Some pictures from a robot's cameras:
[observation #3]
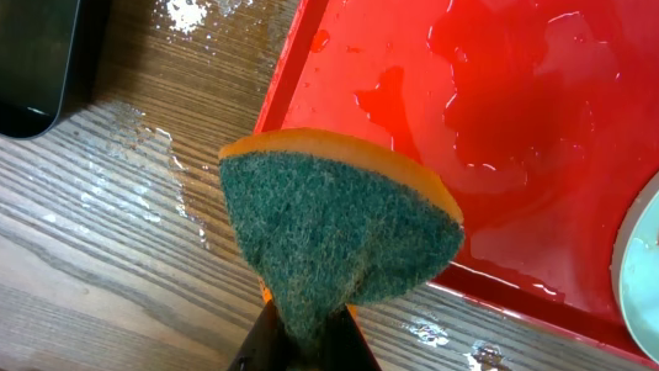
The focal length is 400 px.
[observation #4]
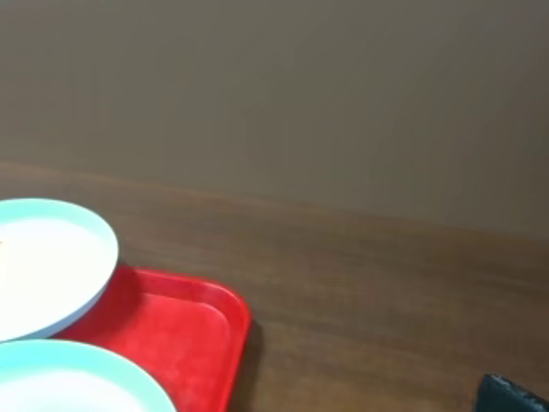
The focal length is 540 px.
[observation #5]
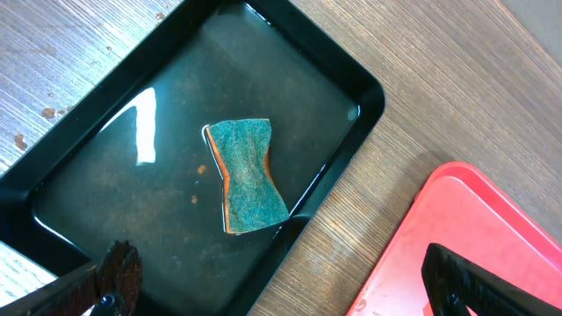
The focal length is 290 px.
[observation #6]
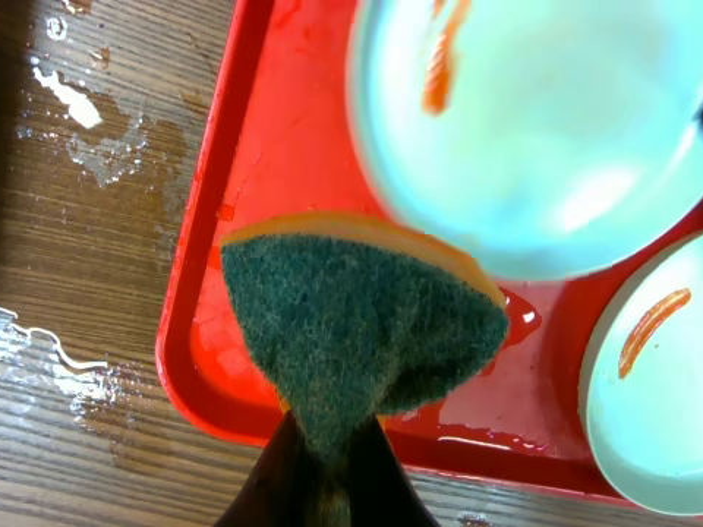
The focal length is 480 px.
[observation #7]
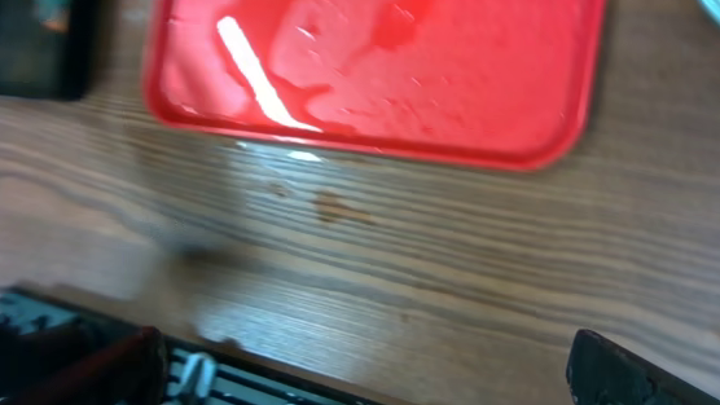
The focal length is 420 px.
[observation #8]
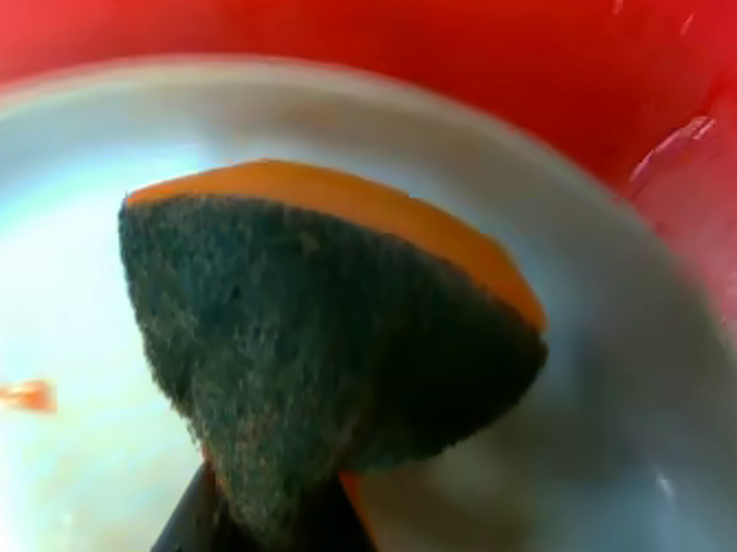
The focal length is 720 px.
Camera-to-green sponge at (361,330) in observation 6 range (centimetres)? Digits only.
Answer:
8.1
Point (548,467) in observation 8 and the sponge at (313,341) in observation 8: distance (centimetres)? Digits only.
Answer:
6.4
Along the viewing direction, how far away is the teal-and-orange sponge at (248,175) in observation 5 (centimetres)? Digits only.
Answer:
22.6
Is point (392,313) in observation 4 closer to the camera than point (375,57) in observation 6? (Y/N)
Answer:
N
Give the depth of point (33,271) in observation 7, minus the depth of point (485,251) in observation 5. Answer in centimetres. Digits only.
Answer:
17.2
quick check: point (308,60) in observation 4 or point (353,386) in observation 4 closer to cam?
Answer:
point (353,386) in observation 4
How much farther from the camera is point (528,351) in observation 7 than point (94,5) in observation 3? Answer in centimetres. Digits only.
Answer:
13.7
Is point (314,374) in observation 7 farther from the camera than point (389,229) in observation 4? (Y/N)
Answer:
N
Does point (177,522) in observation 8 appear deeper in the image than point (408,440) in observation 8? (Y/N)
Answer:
N
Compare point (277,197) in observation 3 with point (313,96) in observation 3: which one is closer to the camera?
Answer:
point (277,197) in observation 3
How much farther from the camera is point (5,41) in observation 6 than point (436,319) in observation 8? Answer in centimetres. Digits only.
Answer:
9.7
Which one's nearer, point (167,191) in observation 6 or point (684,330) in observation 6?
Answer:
point (167,191) in observation 6
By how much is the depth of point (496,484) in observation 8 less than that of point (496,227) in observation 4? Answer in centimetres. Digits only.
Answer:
48.9
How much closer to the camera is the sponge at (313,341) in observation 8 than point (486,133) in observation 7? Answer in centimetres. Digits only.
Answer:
25.5
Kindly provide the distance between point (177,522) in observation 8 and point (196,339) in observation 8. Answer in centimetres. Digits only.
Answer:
2.1
